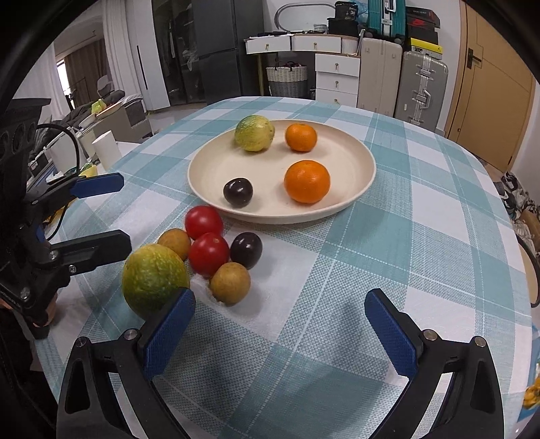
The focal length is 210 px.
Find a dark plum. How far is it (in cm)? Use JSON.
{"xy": [238, 192], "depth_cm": 17.5}
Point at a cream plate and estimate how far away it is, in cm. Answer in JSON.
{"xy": [344, 158], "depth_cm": 23.0}
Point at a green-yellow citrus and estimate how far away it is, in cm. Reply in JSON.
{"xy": [255, 133], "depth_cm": 22.5}
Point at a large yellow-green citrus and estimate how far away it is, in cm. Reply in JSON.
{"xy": [154, 280], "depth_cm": 9.8}
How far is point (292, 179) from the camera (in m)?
0.173
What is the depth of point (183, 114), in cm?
206.2
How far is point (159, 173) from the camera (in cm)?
24.8
